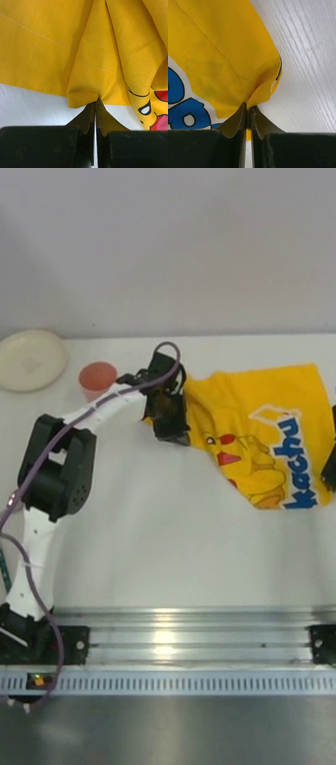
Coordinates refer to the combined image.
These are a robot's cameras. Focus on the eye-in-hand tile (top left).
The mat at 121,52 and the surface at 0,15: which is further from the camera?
the mat at 121,52
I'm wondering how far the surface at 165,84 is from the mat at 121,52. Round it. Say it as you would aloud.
seven centimetres
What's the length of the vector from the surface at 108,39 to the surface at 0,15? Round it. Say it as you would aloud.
eight centimetres
